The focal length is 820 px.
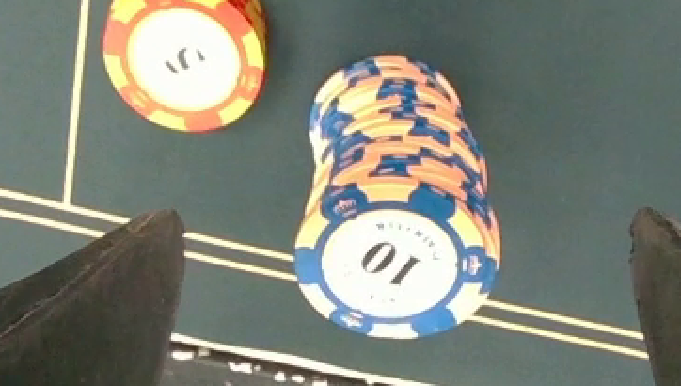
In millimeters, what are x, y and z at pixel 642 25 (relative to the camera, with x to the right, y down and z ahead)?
(80, -44, 207)

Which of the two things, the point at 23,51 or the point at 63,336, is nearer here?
the point at 63,336

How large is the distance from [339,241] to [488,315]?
11.2 centimetres

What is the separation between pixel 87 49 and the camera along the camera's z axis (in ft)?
0.738

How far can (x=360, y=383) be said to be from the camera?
0.287 metres

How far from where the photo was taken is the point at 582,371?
0.904 ft

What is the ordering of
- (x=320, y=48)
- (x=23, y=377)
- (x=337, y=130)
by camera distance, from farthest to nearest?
(x=320, y=48) > (x=337, y=130) > (x=23, y=377)

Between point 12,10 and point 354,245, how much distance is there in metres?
0.119

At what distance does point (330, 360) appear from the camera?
0.920ft

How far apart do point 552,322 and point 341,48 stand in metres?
0.116

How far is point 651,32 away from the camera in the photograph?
20.8cm

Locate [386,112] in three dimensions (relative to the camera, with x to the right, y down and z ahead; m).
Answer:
(0.011, -0.019, 0.191)

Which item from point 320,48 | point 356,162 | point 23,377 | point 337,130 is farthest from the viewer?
point 320,48

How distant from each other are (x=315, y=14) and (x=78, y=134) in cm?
7.9

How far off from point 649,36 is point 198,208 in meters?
0.139

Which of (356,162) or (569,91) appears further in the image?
(569,91)

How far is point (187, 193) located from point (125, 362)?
0.418ft

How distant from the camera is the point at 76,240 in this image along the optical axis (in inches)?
10.27

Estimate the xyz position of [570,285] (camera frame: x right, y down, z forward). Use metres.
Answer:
(0.073, 0.029, 0.255)

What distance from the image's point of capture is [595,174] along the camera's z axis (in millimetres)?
233

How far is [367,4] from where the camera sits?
21.1 centimetres

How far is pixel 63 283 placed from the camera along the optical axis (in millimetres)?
111

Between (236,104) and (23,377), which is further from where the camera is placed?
(236,104)
